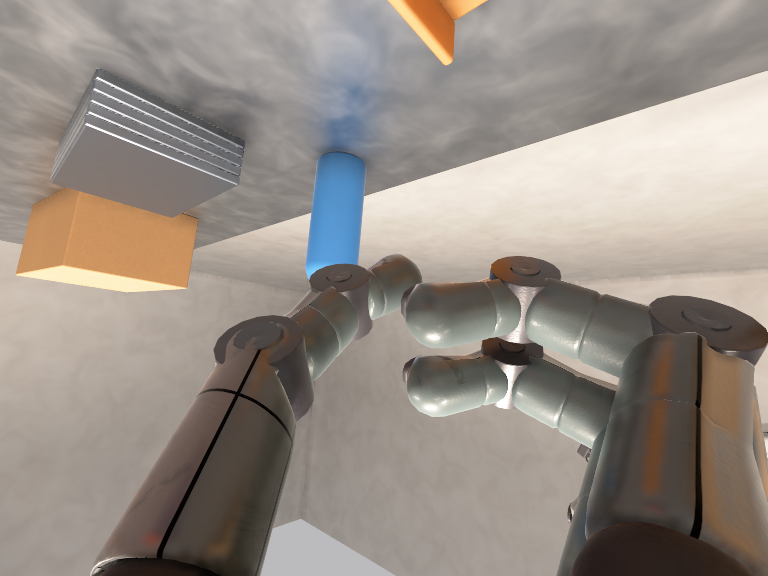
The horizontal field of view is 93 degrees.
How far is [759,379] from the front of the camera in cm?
358.4

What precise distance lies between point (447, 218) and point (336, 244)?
265.8cm

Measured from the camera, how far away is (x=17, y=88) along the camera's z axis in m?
0.387

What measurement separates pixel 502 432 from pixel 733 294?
10.077 feet

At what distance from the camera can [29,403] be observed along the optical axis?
4.644 metres

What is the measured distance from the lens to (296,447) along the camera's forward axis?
7.530m

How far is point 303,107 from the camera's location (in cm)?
38.3

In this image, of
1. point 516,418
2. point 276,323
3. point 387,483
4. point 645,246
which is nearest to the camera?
point 276,323

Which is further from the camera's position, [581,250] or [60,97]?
[581,250]

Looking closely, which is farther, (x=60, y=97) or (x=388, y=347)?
(x=388, y=347)

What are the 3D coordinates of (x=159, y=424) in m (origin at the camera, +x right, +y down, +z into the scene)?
(-3.491, 2.122, 5.709)

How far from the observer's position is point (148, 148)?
1.224ft

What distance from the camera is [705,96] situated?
4.816 feet

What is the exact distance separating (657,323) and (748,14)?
331mm

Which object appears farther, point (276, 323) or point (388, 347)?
point (388, 347)

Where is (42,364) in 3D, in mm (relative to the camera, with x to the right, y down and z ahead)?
(-4421, 990, 4754)

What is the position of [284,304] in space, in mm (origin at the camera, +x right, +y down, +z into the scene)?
(-2035, 337, 7510)

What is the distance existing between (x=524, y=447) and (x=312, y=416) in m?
4.524

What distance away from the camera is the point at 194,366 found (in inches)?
241.81

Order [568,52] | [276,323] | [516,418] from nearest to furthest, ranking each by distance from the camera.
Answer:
[276,323] → [568,52] → [516,418]

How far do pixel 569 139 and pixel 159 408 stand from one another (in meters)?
6.448

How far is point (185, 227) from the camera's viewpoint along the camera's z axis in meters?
0.742

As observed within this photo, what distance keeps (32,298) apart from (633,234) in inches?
268.26
